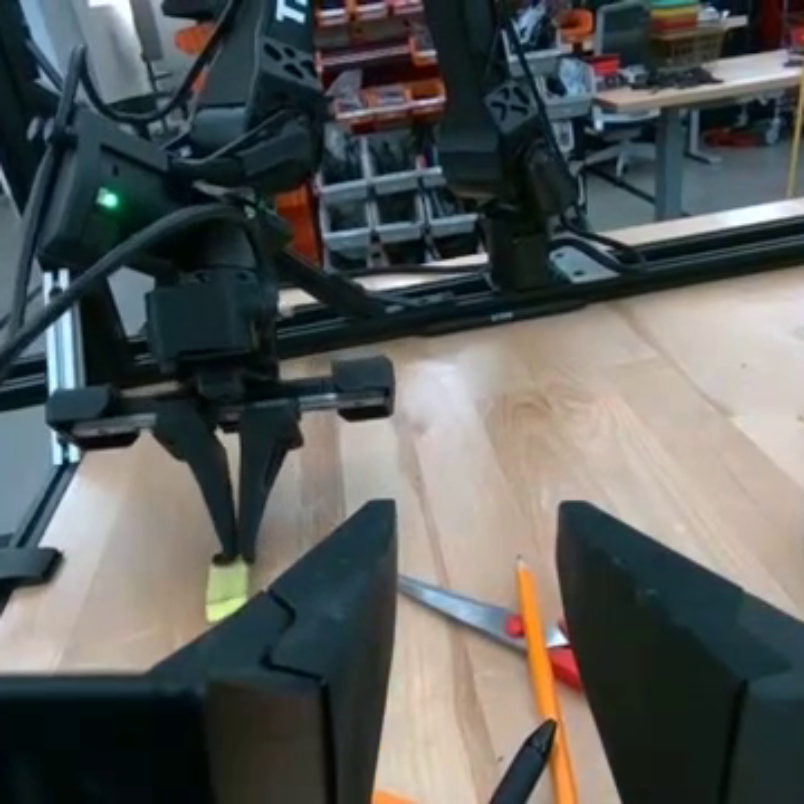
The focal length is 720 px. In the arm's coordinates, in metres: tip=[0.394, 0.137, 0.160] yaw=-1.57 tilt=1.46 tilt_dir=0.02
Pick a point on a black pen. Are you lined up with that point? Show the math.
Black pen: pixel (528, 767)
Where the gripper would land, going straight down: below the picture
Error right in the picture ≈ 0.004 m
Error up in the picture ≈ 0.067 m
Picture right, in the arm's axes = (cos(yaw), sin(yaw)) = (cos(-1.57), sin(-1.57)) = (0.001, -1.000)
Picture up, in the arm's axes = (-sin(yaw), cos(yaw)) = (1.000, 0.001)
Move = error right * picture right + error up * picture up = 0.004 * (0.001, -1.000) + 0.067 * (1.000, 0.001) = (0.067, -0.004) m
Goal = tip + move = (0.394, 0.137) + (0.067, -0.004) = (0.461, 0.133) m
Distance to move = sqrt(0.067^2 + (-0.004)^2) = 0.067 m
Lined up (within 0.02 m)? 0.067 >= 0.02, so no
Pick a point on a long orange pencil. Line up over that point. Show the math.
Long orange pencil: pixel (543, 684)
Where the gripper would land, going straight down: below the picture
Error right in the picture ≈ 0.015 m
Error up in the picture ≈ 0.108 m
Picture right, in the arm's axes = (cos(yaw), sin(yaw)) = (cos(-1.57), sin(-1.57)) = (0.001, -1.000)
Picture up, in the arm's axes = (-sin(yaw), cos(yaw)) = (1.000, 0.001)
Move = error right * picture right + error up * picture up = 0.015 * (0.001, -1.000) + 0.108 * (1.000, 0.001) = (0.108, -0.015) m
Goal = tip + move = (0.394, 0.137) + (0.108, -0.015) = (0.502, 0.122) m
Distance to move = sqrt(0.108^2 + (-0.015)^2) = 0.109 m
Lined up before the move (within 0.02 m)? 0.109 >= 0.02, so no
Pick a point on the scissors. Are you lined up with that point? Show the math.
Scissors: pixel (487, 617)
Where the gripper would land, going straight down: below the picture
Error right in the picture ≈ -0.003 m
Error up in the picture ≈ 0.150 m
Picture right, in the arm's axes = (cos(yaw), sin(yaw)) = (cos(-1.57), sin(-1.57)) = (0.001, -1.000)
Picture up, in the arm's axes = (-sin(yaw), cos(yaw)) = (1.000, 0.001)
Move = error right * picture right + error up * picture up = -0.003 * (0.001, -1.000) + 0.150 * (1.000, 0.001) = (0.150, 0.003) m
Goal = tip + move = (0.394, 0.137) + (0.150, 0.003) = (0.544, 0.140) m
Distance to move = sqrt(0.150^2 + 0.003^2) = 0.150 m
Lined up (within 0.02 m)? 0.150 >= 0.02, so no
